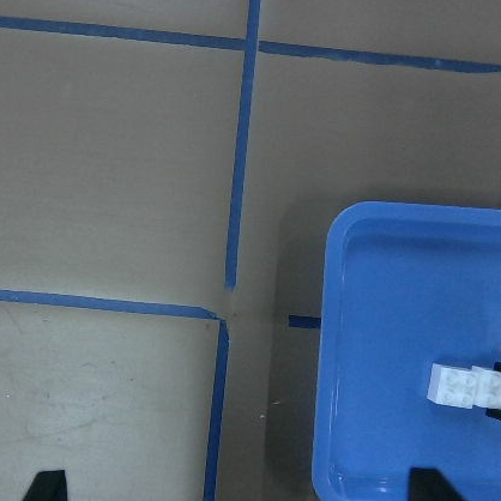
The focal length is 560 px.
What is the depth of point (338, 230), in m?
0.46
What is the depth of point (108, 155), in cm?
49.5
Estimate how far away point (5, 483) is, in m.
0.50
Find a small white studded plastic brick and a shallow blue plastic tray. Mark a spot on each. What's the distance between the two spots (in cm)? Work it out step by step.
Small white studded plastic brick: pixel (453, 384), depth: about 47.8 cm
Shallow blue plastic tray: pixel (456, 285), depth: about 49.6 cm
Difference in the image plane: about 8.5 cm
Depth difference = 49.6 - 47.8 = 1.8 cm
Distance = sqrt(difference in the image plane^2 + depth difference^2) = sqrt(8.5^2 + 1.8^2) = 8.7 cm
